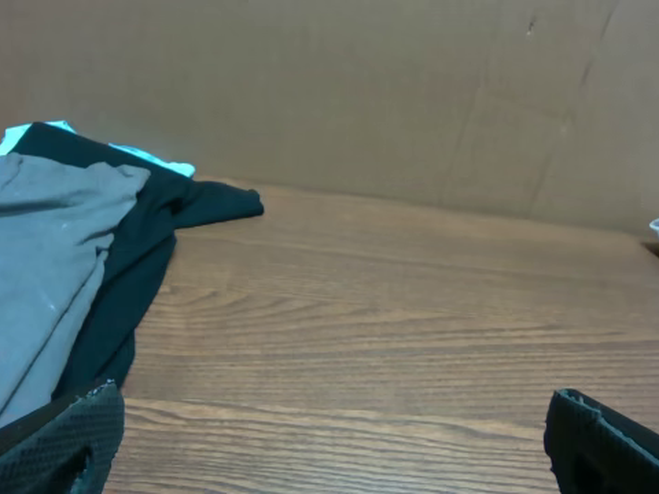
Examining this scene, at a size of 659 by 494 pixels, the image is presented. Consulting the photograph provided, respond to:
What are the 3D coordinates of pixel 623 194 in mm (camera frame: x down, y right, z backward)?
(-81, 449, -666)

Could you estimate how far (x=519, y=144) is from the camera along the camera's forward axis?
0.612m

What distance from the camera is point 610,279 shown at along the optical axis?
53.8cm

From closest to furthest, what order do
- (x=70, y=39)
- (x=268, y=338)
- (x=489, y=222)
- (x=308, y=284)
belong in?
(x=268, y=338) < (x=308, y=284) < (x=70, y=39) < (x=489, y=222)

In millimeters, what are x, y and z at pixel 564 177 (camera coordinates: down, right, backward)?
(-102, 346, -645)

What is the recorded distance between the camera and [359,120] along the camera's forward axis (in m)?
0.579

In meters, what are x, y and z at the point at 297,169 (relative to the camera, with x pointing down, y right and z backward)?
(-0.106, -0.044, -0.610)

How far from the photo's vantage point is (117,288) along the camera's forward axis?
0.344 m

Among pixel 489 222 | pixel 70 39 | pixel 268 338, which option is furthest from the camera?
pixel 489 222

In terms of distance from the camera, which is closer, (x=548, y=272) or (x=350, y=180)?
(x=548, y=272)

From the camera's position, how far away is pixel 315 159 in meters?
0.604

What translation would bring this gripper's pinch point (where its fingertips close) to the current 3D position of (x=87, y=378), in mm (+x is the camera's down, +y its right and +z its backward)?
(46, -150, -180)

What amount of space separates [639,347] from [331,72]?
44.8cm

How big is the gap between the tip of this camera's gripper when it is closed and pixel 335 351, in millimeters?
262

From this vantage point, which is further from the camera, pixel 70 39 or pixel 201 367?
pixel 70 39

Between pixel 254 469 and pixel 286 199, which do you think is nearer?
pixel 254 469

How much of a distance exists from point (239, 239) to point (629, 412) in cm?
38.4

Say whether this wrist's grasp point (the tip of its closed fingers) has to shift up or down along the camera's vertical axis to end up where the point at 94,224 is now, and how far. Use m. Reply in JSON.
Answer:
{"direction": "up", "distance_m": 0.054}

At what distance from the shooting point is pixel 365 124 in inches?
22.90

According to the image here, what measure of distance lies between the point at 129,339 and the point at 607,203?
68.3 centimetres

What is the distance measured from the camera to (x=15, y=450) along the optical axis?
65mm

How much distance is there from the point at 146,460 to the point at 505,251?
1.505 ft

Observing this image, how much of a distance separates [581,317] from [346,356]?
10.58 inches

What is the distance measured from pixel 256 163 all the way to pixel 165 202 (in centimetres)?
16.8

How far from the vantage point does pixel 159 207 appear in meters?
0.455

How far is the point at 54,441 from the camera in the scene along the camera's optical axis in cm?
7.4

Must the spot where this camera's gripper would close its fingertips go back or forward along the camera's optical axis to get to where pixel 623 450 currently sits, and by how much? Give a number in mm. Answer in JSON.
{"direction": "back", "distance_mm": 25}
